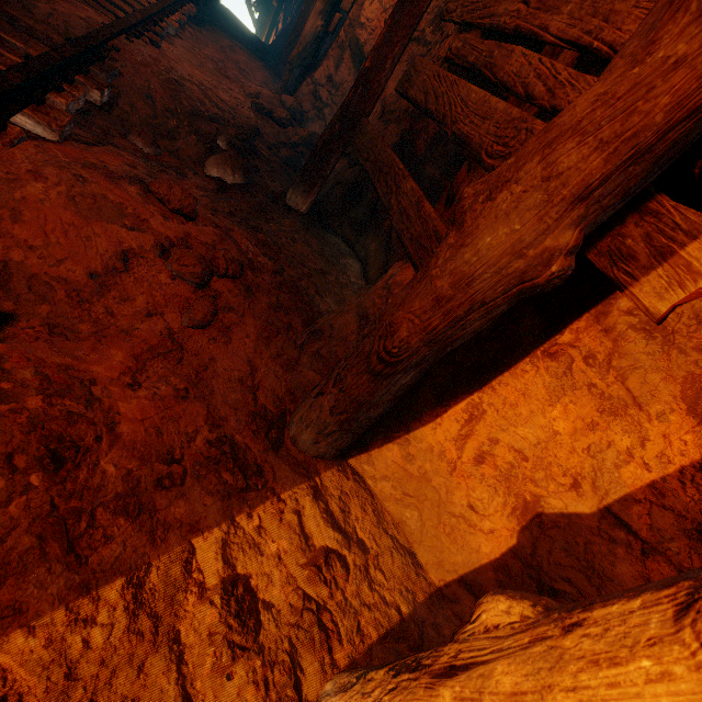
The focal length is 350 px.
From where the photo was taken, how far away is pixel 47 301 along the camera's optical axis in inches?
56.0

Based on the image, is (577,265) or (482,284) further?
(577,265)

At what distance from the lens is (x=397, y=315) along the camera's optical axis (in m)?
1.27

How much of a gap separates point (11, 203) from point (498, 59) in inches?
92.5

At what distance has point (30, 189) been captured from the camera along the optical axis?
5.13 feet

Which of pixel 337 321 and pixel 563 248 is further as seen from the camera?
pixel 337 321

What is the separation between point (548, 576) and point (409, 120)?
366cm

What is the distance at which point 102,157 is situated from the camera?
2.07 m

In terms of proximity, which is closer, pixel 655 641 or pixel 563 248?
pixel 655 641

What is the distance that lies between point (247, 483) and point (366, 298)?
112 centimetres

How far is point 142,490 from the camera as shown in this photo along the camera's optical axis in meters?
1.19

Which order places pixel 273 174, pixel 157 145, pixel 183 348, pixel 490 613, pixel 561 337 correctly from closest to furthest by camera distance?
pixel 490 613 → pixel 561 337 → pixel 183 348 → pixel 157 145 → pixel 273 174

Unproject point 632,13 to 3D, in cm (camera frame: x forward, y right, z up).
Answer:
(122, 98, 117)

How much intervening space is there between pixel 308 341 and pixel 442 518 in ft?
3.80

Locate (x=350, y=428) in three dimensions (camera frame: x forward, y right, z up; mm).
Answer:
(1576, -2, -347)

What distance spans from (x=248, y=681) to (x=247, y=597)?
214 millimetres

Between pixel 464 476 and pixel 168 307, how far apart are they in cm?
165

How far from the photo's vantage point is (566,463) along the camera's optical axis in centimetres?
137

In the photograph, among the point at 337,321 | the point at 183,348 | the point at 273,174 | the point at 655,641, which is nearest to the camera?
the point at 655,641

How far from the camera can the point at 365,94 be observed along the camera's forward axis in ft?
9.52

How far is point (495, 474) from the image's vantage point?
1509 mm

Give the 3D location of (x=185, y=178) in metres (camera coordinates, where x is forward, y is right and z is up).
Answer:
(2.73, -1.29, 1.35)

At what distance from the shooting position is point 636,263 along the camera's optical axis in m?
0.98
